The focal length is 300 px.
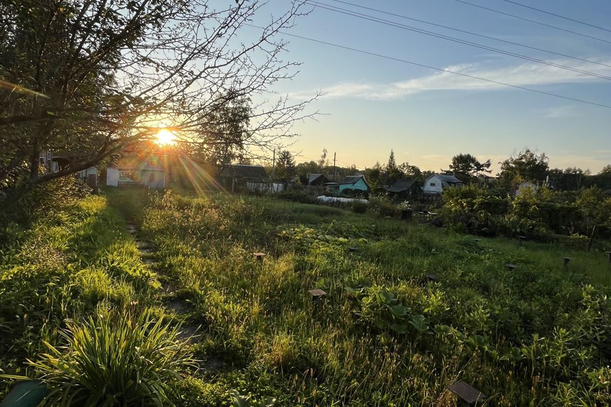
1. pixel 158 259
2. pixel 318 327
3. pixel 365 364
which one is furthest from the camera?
pixel 158 259

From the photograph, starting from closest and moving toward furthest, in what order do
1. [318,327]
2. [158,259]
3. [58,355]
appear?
[58,355] < [318,327] < [158,259]

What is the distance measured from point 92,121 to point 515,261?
340 inches

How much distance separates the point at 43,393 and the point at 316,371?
1.99m

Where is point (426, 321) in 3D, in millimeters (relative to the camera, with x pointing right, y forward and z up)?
(1466, 3646, -1435)

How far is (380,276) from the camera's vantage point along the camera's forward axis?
5.19m

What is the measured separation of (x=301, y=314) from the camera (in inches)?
146

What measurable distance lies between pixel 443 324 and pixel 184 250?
490cm

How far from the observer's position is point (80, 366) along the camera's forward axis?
1.95 m

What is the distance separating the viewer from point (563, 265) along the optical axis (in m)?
7.37

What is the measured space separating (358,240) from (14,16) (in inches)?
309

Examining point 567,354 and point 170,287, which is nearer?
point 567,354

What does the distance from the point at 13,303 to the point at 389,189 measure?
41057 millimetres

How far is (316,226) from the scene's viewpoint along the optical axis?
1127cm

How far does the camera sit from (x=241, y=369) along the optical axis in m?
2.70

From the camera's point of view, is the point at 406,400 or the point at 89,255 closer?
the point at 406,400

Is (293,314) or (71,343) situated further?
(293,314)

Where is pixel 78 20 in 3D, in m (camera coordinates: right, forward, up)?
(-1.14, 1.51, 0.92)

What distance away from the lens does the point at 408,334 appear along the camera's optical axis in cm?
359

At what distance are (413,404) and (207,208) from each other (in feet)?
33.8

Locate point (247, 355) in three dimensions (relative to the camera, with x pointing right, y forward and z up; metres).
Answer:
(-0.56, 2.88, -1.46)

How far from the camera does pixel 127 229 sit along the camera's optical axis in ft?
28.1

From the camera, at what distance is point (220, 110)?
185 cm
